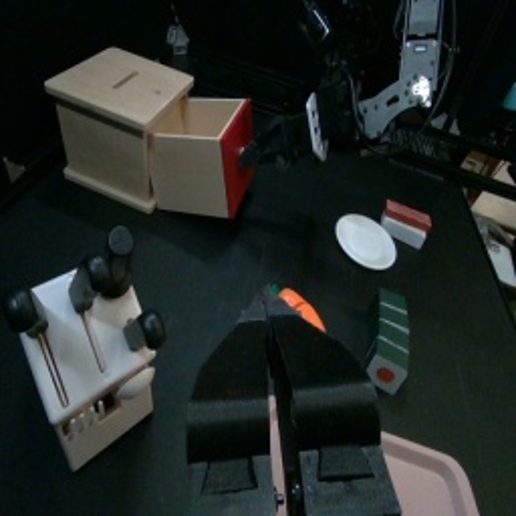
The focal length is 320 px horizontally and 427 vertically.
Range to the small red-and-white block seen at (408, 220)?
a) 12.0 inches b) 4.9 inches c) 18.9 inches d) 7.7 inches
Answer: c)
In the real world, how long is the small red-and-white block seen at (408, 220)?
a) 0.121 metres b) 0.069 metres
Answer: b)
